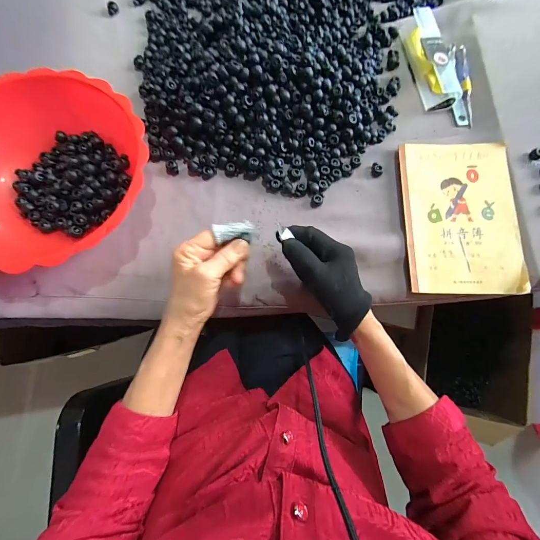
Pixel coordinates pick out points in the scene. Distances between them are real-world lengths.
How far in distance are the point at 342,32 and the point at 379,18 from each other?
7.1cm

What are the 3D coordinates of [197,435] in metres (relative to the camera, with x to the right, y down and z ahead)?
(-0.082, 0.192, 0.360)

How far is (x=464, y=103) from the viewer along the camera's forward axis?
0.43 m

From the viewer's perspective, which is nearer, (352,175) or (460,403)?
(352,175)

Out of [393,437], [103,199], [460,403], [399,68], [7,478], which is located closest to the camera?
[393,437]

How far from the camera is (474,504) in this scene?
0.27m

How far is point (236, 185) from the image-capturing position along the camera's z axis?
1.369 ft

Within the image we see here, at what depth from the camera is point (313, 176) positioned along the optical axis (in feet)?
1.33

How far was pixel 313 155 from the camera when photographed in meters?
0.41

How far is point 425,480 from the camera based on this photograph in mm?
298

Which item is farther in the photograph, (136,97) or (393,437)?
(136,97)

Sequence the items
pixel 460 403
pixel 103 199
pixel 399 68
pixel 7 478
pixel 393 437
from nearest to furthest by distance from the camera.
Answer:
pixel 393 437 < pixel 103 199 < pixel 399 68 < pixel 460 403 < pixel 7 478

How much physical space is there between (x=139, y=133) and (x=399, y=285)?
1.182 feet

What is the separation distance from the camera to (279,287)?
376mm

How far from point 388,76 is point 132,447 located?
0.58 metres

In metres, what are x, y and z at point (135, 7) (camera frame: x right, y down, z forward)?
(-0.213, -0.419, 0.498)

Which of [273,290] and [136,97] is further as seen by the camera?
[136,97]

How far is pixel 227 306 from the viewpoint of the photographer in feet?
1.24

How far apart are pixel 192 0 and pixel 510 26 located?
19.96 inches

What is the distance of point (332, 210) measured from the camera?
1.317ft

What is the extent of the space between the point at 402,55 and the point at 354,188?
0.806 feet

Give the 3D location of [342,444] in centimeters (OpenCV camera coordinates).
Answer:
(8.8, 20.9, 35.9)

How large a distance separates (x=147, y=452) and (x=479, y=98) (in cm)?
62.6
